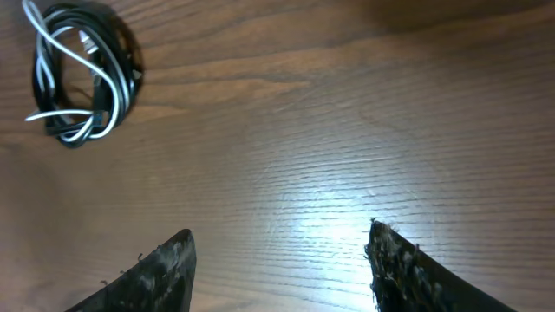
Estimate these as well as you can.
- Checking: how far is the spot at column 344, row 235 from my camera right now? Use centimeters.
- The camera is 20.8 cm from the spot at column 344, row 235.
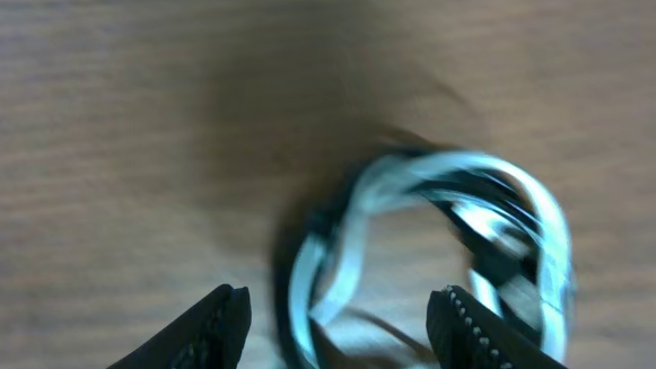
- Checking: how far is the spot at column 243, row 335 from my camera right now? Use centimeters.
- The camera is 8.0 cm from the spot at column 243, row 335.
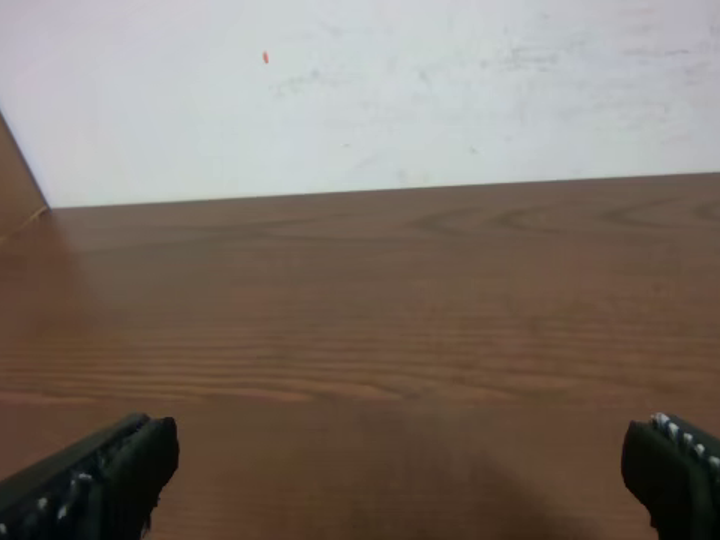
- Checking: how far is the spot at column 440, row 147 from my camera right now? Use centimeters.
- The camera is 58.2 cm from the spot at column 440, row 147.
